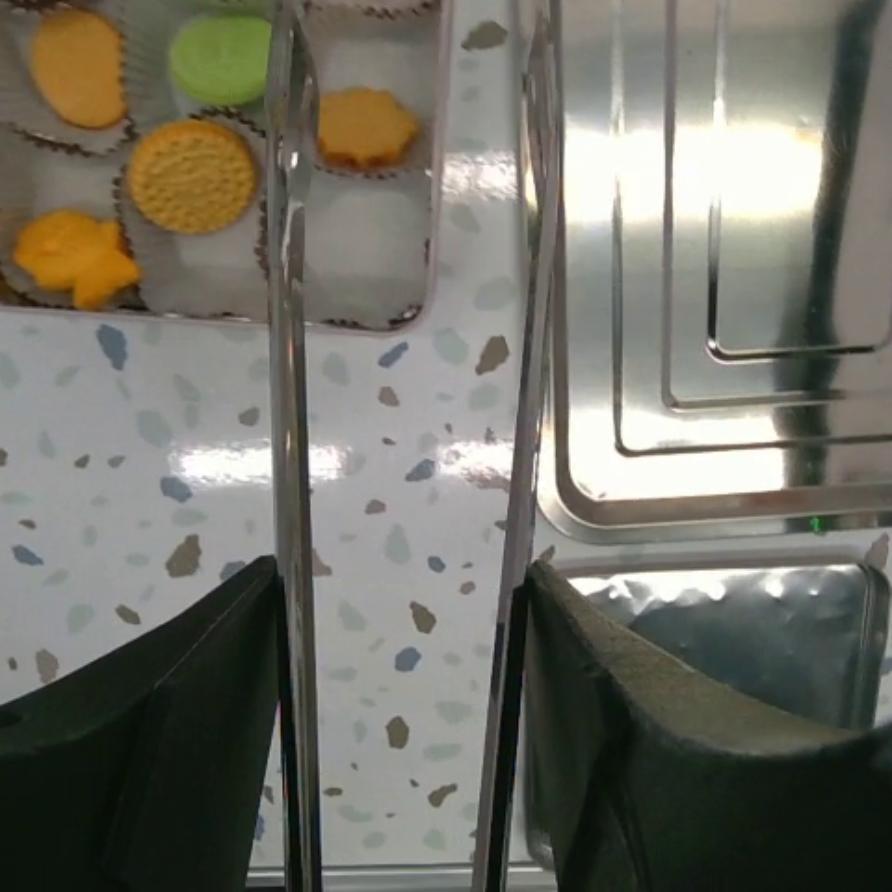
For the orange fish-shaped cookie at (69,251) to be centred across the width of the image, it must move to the right.
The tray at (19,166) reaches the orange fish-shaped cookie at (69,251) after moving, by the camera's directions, 2.4 centimetres to the right, 3.7 centimetres down and 0.6 centimetres back.
